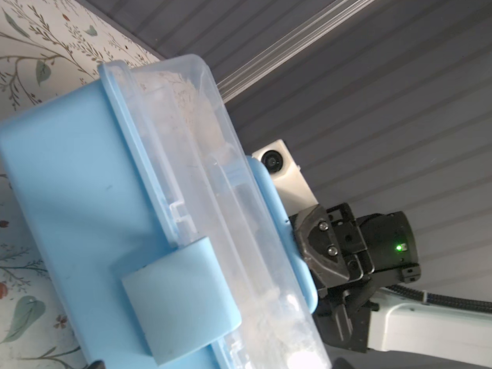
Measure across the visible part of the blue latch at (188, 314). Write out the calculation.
Real span ≈ 4.2 cm
Opposite edges: (164, 257), (202, 347)
Span in the image = sqrt((202 - 164)^2 + (347 - 257)^2) = 98 px
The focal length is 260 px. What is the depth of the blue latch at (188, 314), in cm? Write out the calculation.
Depth = focal length * real span / span in the image = 260 * 4.2 / 98 = 11.1 cm
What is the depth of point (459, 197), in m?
0.558
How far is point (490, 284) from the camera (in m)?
0.549
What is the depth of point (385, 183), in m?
0.616
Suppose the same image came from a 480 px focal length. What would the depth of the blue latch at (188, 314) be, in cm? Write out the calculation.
Depth = focal length * real span / span in the image = 480 * 4.2 / 98 = 20.6 cm
